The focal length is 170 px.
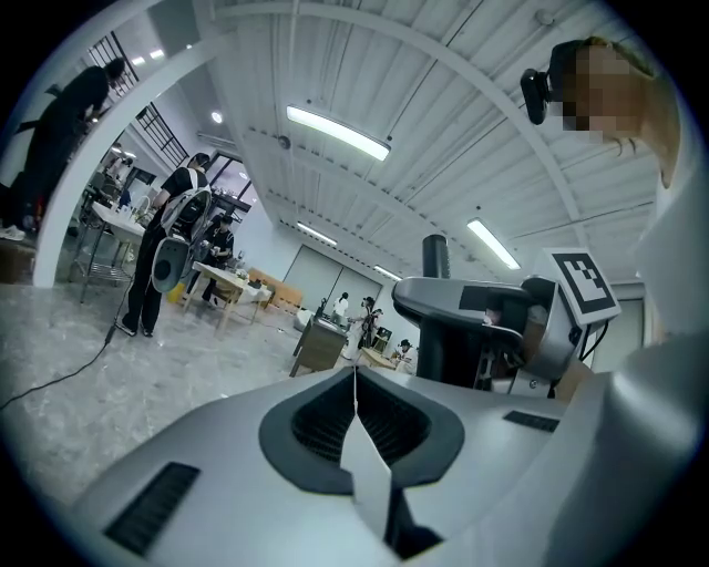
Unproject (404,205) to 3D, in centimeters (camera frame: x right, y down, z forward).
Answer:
(82.1, -127.2, 244.7)

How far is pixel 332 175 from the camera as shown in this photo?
2185mm

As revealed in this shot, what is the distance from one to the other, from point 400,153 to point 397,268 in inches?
127.47

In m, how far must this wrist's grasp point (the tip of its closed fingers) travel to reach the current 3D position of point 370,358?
3.239

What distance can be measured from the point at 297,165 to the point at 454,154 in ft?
8.109

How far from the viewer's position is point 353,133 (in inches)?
51.01

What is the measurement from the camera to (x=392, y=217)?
2.936m

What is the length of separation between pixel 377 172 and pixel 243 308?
3.966 m

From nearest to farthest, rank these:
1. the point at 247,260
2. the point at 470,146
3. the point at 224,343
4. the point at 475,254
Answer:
the point at 470,146
the point at 224,343
the point at 475,254
the point at 247,260

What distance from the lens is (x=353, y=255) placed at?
4.807 metres

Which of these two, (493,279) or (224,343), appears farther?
(493,279)

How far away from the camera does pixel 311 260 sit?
4.839m

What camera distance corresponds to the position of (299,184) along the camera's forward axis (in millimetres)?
3033

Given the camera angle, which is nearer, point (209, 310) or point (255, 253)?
point (209, 310)

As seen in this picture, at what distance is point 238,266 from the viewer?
15.018ft

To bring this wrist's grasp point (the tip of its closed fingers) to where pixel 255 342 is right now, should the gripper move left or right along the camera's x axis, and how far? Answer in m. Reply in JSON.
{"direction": "left", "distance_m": 1.487}

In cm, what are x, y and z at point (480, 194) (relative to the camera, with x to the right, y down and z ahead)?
(155.1, -111.5, 160.5)

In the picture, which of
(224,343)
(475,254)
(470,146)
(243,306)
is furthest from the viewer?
(243,306)

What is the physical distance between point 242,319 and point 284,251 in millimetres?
2608

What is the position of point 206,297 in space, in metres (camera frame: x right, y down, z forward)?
(-2.764, 0.228, 2.560)

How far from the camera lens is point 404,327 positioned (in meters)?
5.198

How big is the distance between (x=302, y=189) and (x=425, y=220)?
255.1 cm

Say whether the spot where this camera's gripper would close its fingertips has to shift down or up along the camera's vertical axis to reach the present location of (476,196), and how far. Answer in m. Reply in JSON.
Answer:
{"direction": "up", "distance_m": 1.165}

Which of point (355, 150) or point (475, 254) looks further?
point (475, 254)

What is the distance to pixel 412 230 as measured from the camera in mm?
3041

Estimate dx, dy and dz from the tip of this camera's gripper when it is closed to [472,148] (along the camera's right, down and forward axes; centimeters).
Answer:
(117.9, -141.5, 106.4)

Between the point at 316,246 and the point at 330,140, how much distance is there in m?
3.174
